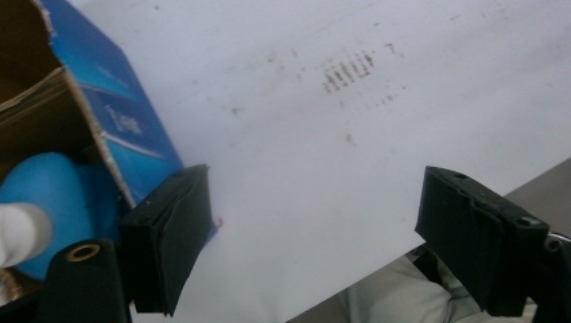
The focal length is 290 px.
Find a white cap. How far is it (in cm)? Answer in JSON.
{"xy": [20, 233], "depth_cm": 14.9}
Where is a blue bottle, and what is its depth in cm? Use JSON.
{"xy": [51, 195], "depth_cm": 17.8}
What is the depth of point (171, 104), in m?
0.349
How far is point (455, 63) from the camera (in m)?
0.377
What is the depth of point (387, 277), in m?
0.492
